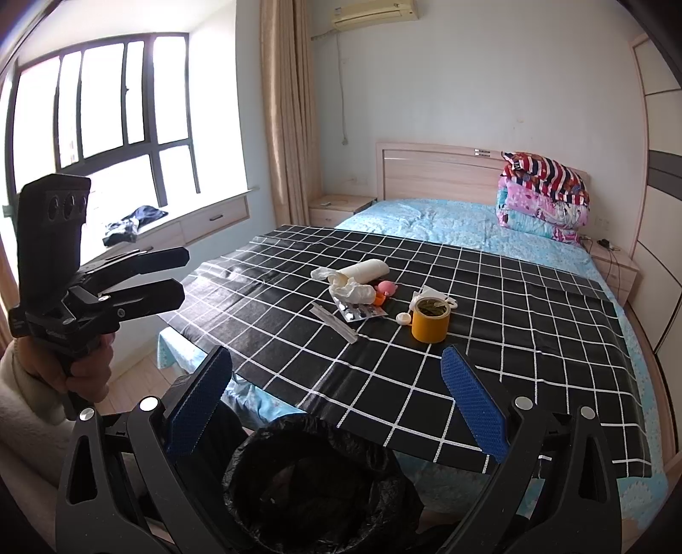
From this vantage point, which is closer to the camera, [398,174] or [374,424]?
[374,424]

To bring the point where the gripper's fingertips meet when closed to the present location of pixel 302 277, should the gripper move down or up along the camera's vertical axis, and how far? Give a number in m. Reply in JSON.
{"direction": "up", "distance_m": 0.038}

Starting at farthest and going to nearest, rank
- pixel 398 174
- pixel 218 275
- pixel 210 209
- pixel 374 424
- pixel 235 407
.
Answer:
pixel 398 174, pixel 210 209, pixel 235 407, pixel 218 275, pixel 374 424

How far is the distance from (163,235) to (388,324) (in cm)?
146.6

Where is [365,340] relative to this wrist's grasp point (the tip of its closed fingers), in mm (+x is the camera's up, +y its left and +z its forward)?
(-41, -29, 194)

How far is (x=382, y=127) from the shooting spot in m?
1.92

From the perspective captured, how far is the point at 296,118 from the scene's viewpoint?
1.78m

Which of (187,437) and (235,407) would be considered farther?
(235,407)

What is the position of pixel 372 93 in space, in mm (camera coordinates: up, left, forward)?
(1565, -268, 1803)

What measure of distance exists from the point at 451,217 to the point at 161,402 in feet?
5.73

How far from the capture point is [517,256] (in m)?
1.07

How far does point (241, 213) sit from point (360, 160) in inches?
44.90

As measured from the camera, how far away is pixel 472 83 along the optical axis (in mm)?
1375

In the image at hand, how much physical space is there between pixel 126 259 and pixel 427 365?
330 millimetres

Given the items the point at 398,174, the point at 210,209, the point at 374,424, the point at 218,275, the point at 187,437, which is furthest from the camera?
the point at 398,174

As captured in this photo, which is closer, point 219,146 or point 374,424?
point 374,424

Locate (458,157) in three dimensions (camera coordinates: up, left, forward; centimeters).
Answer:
(93.1, -90.7, 172.1)

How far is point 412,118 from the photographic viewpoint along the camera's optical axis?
1.76 metres

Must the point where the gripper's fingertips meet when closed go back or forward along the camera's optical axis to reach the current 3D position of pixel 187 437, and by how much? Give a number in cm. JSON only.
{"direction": "back", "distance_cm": 6.4}

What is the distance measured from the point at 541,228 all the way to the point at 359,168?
158.6 centimetres

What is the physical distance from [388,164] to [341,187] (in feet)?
1.76

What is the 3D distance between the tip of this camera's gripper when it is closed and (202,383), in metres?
0.07

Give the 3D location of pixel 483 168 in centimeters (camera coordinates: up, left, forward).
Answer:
(83.5, -108.1, 165.8)

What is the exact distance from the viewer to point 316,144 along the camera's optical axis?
213.6 centimetres

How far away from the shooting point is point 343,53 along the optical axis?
1.70 m

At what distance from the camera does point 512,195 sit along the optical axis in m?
1.30

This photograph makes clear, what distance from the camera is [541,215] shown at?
4.007ft
